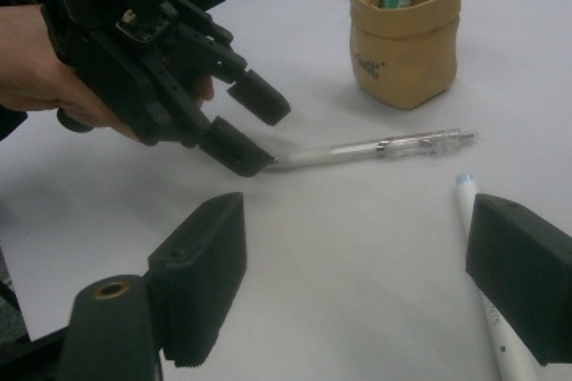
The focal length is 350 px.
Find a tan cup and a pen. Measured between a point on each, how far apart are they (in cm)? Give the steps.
Tan cup: at (404, 37), depth ≈ 22.4 cm
Pen: at (512, 353), depth ≈ 13.5 cm
Gap in the image plane ≈ 16.6 cm
Depth gap = 22.4 - 13.5 = 8.9 cm
Distance = sqrt(gap in the image plane^2 + depth gap^2) = sqrt(16.6^2 + 8.9^2) = 18.8 cm
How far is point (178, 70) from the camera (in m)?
0.222
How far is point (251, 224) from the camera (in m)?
0.220
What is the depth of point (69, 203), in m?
0.269
